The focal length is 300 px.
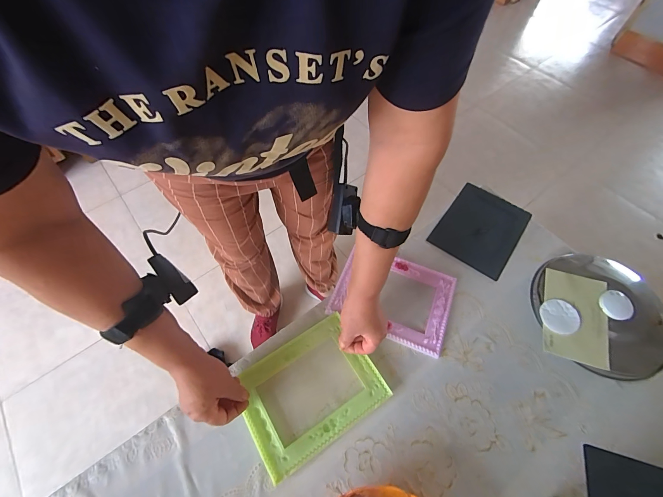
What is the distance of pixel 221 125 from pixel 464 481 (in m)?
0.545

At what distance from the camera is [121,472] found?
42.9 cm

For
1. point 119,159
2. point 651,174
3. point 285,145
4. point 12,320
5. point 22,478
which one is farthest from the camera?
point 651,174

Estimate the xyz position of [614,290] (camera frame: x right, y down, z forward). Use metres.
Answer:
(0.475, 0.071, 0.501)

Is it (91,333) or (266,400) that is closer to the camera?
(266,400)

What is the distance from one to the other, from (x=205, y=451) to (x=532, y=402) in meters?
0.514

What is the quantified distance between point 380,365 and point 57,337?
1160 millimetres

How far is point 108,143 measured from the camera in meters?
0.197

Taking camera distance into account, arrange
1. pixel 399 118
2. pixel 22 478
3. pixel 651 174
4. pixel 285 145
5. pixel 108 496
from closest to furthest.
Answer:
pixel 285 145
pixel 399 118
pixel 108 496
pixel 22 478
pixel 651 174

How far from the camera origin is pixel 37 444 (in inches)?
34.85

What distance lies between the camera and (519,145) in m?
1.577

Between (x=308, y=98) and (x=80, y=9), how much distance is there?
12.5 centimetres

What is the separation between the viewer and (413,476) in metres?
0.435

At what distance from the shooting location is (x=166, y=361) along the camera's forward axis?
35.3 centimetres

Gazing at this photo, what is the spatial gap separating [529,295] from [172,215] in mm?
1328

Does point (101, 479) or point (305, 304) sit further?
point (305, 304)

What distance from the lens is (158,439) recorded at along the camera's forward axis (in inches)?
17.59

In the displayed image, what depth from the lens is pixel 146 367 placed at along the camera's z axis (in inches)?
38.54

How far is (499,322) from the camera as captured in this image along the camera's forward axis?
53.6cm

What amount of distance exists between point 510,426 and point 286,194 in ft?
1.888

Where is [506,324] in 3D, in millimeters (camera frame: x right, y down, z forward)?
(313, 136, 534)

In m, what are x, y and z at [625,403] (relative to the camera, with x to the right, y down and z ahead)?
(0.474, 0.249, 0.480)
